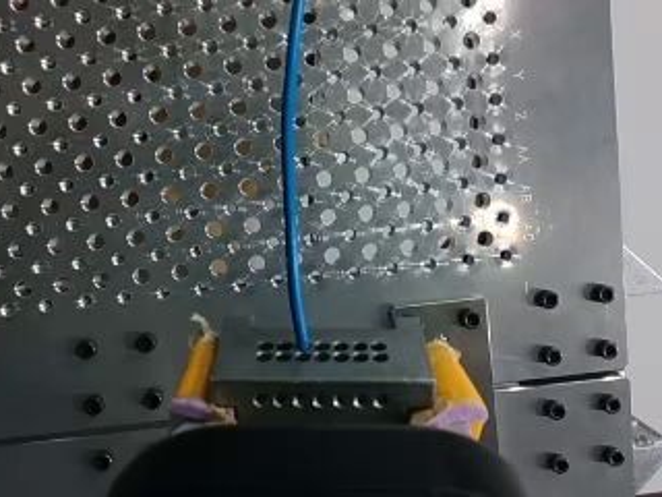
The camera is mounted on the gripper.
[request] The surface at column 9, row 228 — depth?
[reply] 0.313 m
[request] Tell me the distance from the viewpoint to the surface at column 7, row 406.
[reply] 0.321 m
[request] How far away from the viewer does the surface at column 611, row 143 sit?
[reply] 0.327 m
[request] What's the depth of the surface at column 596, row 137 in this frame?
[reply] 0.327 m
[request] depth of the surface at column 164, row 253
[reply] 0.319 m
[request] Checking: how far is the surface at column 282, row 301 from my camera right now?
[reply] 0.324 m
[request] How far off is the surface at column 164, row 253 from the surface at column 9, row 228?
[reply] 0.078 m
